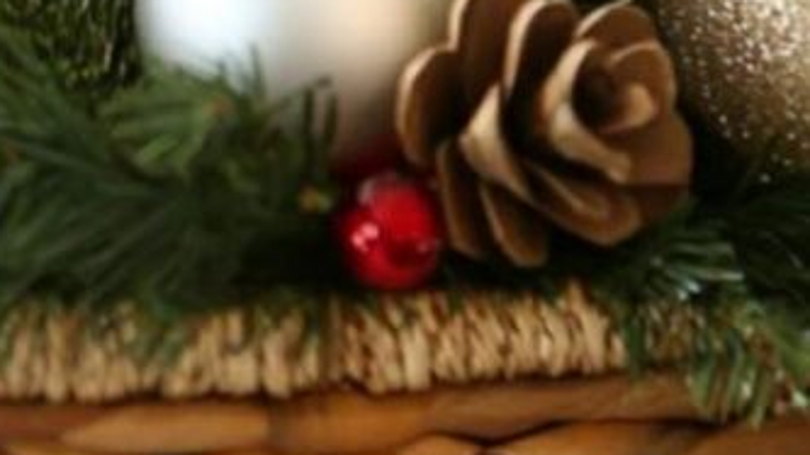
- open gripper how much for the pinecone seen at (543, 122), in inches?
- A grasp on the pinecone seen at (543, 122) requires a jaw opening of about 2.0 inches.
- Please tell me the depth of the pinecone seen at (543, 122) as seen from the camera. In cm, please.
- The pinecone seen at (543, 122) sits 84.3 centimeters from the camera.
